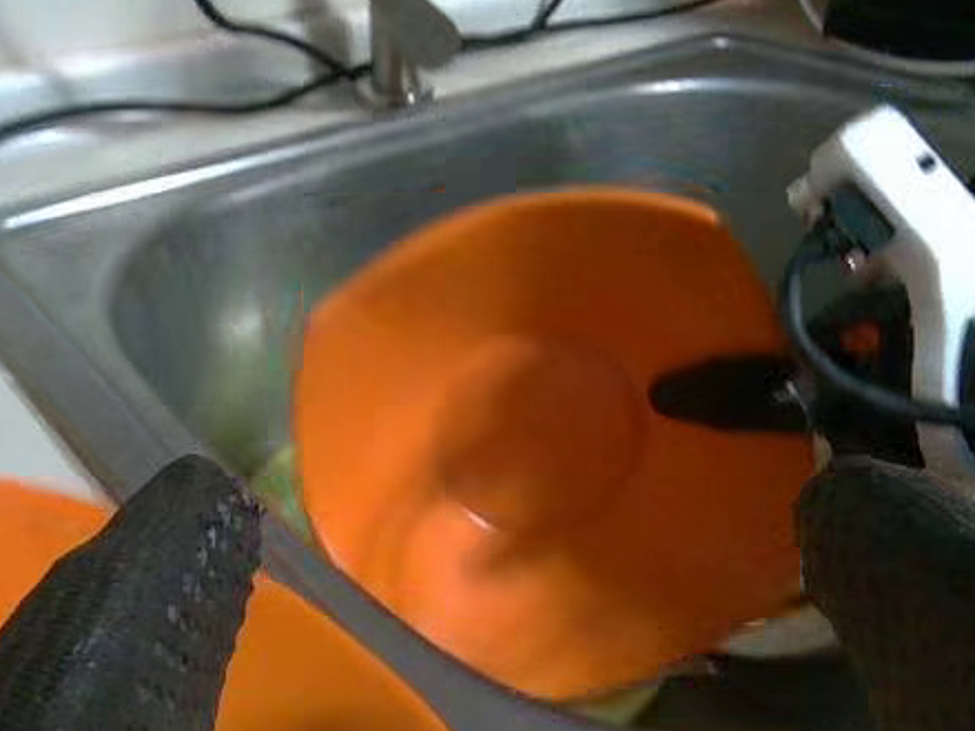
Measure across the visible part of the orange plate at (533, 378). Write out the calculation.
Actual size ≈ 20.3 cm
Edge pixels: (489, 202), (611, 688)
Size in pixels = √((611 − 489)² + (688 − 202)²) = 501 px
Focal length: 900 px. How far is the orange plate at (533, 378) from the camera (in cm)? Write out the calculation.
Depth = focal length × actual size ÷ size in pixels = 900 × 20.3 ÷ 501 = 36.5 cm
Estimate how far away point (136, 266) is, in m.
0.365
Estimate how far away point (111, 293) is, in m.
0.344
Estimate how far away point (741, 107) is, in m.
0.564
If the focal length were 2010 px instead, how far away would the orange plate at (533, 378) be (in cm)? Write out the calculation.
Depth = focal length × actual size ÷ size in pixels = 2010 × 20.3 ÷ 501 = 81.4 cm
